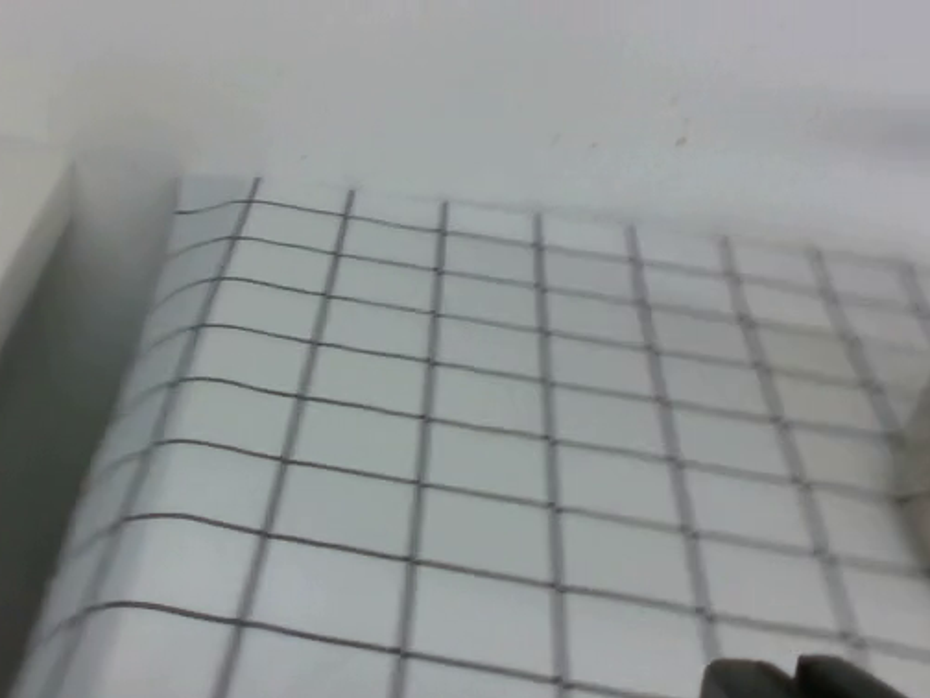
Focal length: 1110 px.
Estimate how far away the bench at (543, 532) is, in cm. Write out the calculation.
True size ~ 30.8 cm
Opposite edges: (69, 532), (901, 532)
Size in the image = 901 - 69 = 832 px
Distance from the camera = focal length * true size / size in the image = 1110 * 30.8 / 832 = 41.1 cm
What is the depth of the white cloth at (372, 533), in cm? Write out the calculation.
True size ~ 30.7 cm
Opposite edges: (69, 533), (899, 533)
Size in the image = 899 - 69 = 830 px
Distance from the camera = focal length * true size / size in the image = 1110 * 30.7 / 830 = 41.1 cm
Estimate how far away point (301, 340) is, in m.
0.473
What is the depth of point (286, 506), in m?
0.389
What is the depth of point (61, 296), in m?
0.631
